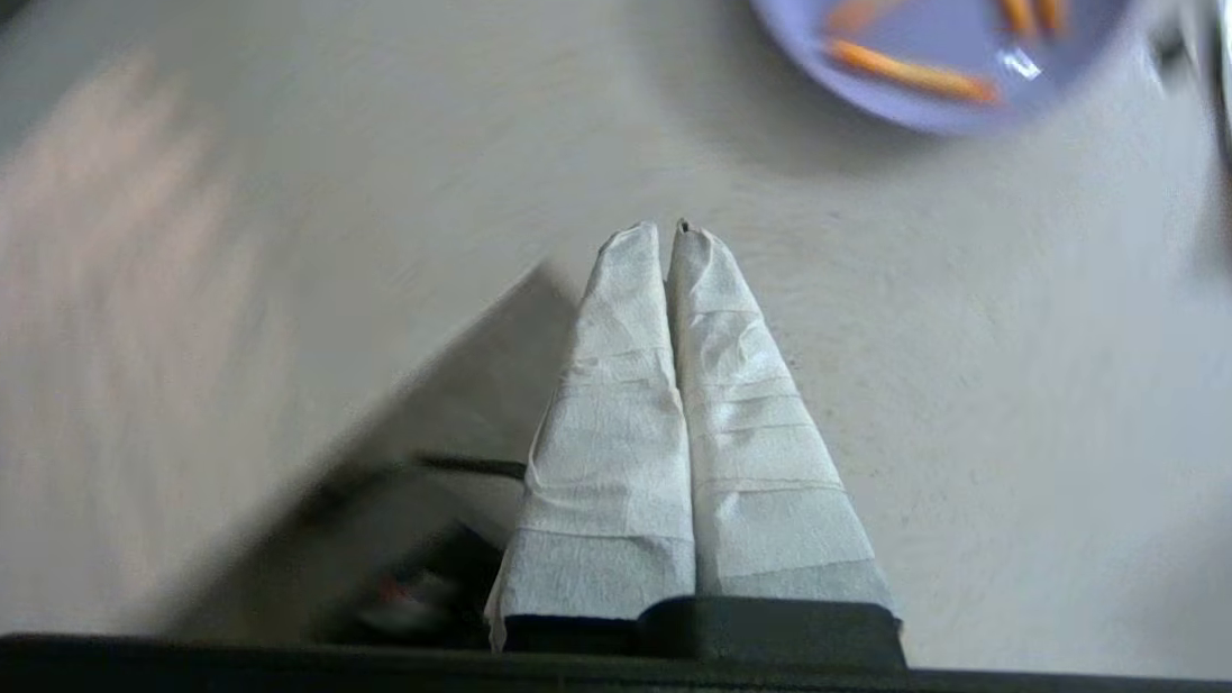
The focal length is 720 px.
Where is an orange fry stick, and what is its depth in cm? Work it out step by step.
Position in the image: (929, 79)
Opposite edges: (827, 50), (997, 96)
Apparent span = √((997 - 827)² + (96 - 50)²) = 176 px
Real span ≈ 9.0 cm
Distance = focal length × real span / apparent span = 720 × 9.0 / 176 = 36.8 cm
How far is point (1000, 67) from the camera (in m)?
0.363
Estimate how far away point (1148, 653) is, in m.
0.372
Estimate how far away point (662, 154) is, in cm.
36.3
